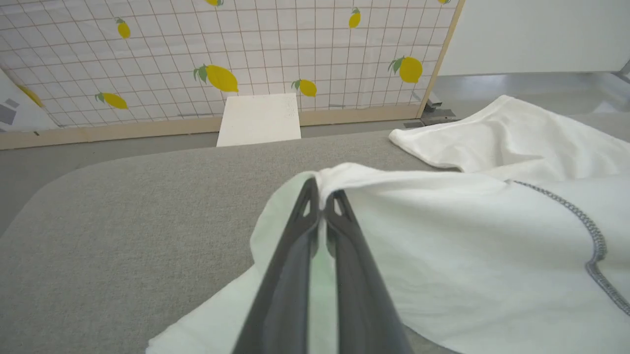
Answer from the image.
**Is point (379,31) less than 30 centimeters from the camera? Answer yes or no.**
No

**Is point (555,89) less than 50 centimeters from the camera? Answer yes or no.**
No

**Is point (261,38) less than 52 centimeters from the camera? Answer yes or no.**
No

**Is point (163,335) less than 10 centimeters from the camera? Answer yes or no.**
No

**Is point (549,318) less than 30 centimeters from the camera? Answer yes or no.**
Yes

**Is point (151,273) less than 10 centimeters from the camera? Answer yes or no.**
No

**Estimate the camera's range to point (499,55). Give it in cm. Just the number.**
96.7

